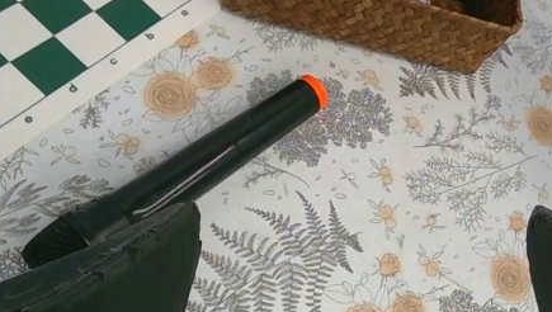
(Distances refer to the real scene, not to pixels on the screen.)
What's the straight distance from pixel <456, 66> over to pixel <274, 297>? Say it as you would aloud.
twenty-eight centimetres

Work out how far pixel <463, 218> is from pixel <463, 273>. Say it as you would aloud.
five centimetres

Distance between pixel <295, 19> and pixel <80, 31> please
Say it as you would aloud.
seventeen centimetres

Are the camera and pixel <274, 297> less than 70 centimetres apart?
yes

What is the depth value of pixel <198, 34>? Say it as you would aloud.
forty-seven centimetres

